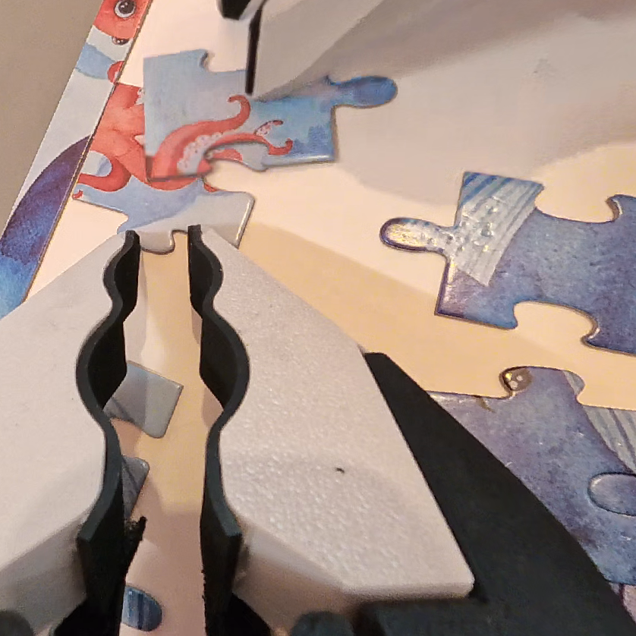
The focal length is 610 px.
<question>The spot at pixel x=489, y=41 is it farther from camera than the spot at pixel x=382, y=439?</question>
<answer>yes</answer>
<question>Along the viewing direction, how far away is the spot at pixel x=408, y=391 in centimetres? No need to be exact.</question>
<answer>9 cm</answer>
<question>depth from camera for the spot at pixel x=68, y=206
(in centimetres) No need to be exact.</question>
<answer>15 cm</answer>
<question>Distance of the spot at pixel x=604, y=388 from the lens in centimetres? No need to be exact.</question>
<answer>15 cm</answer>
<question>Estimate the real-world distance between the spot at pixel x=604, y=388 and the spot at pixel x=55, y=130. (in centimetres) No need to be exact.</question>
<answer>15 cm</answer>
